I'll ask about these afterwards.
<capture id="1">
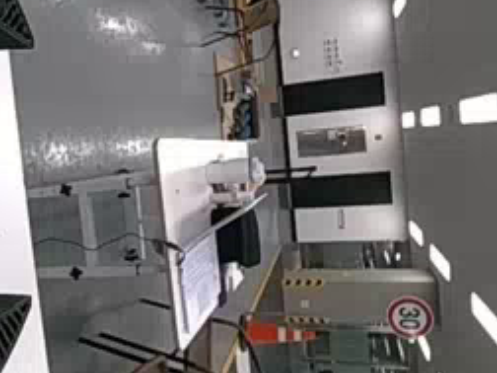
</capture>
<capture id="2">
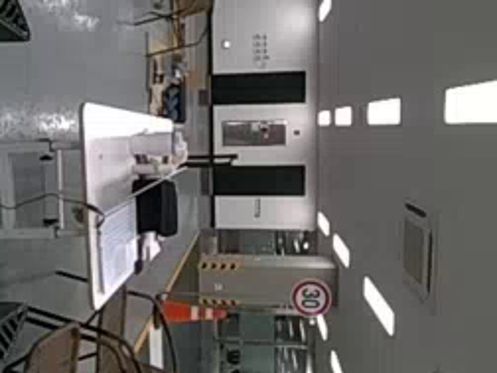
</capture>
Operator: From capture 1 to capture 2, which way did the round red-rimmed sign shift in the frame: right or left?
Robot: left
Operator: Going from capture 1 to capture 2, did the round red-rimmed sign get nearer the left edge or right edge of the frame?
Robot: left edge
